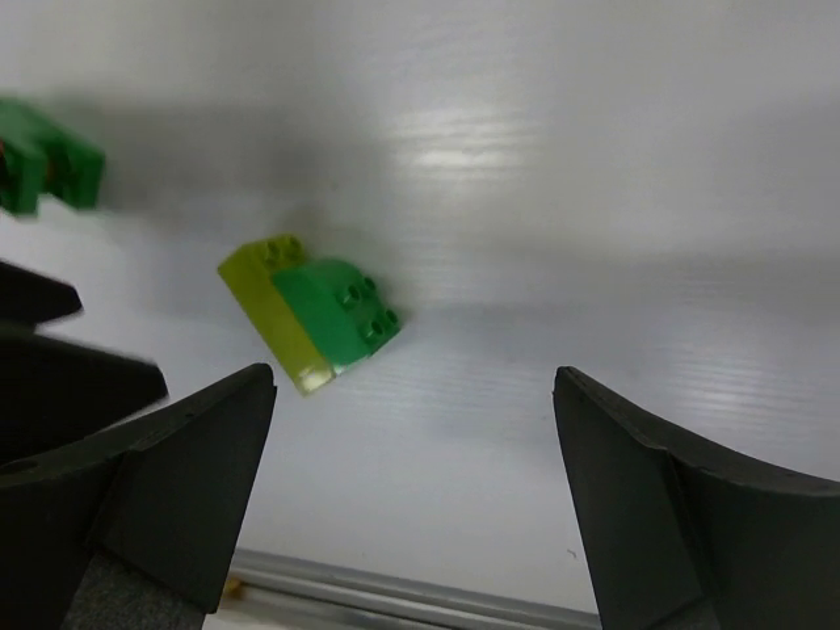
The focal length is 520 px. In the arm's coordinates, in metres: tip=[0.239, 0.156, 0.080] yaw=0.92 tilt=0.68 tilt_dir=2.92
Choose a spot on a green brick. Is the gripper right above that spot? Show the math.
Green brick: pixel (334, 301)
Going straight down, the gripper lands at: (469, 318)
Gap right in the image ≈ -0.043 m
Gap up in the image ≈ 0.011 m
Image right, in the arm's axes = (cos(yaw), sin(yaw)) = (cos(0.92), sin(0.92)) = (0.606, 0.796)
Image up, in the arm's axes = (-sin(yaw), cos(yaw)) = (-0.796, 0.606)
Move = gap right × image right + gap up × image up = -0.043 × (0.606, 0.796) + 0.011 × (-0.796, 0.606) = (-0.035, -0.028) m
Goal = tip + move = (0.239, 0.156) + (-0.035, -0.028) = (0.204, 0.128) m
Distance to move = √((-0.035)² + (-0.028)²) = 0.045 m
Lined up (within 0.02 m)? 0.045 ≥ 0.02, so no
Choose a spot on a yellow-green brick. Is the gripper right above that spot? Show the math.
Yellow-green brick: pixel (246, 272)
Going straight down, the gripper lands at: (469, 318)
Gap right in the image ≈ -0.082 m
Gap up in the image ≈ 0.020 m
Image right, in the arm's axes = (cos(yaw), sin(yaw)) = (cos(0.92), sin(0.92)) = (0.606, 0.796)
Image up, in the arm's axes = (-sin(yaw), cos(yaw)) = (-0.796, 0.606)
Move = gap right × image right + gap up × image up = -0.082 × (0.606, 0.796) + 0.020 × (-0.796, 0.606) = (-0.066, -0.053) m
Goal = tip + move = (0.239, 0.156) + (-0.066, -0.053) = (0.173, 0.103) m
Distance to move = √((-0.066)² + (-0.053)²) = 0.085 m
Lined up (within 0.02 m)? 0.085 ≥ 0.02, so no
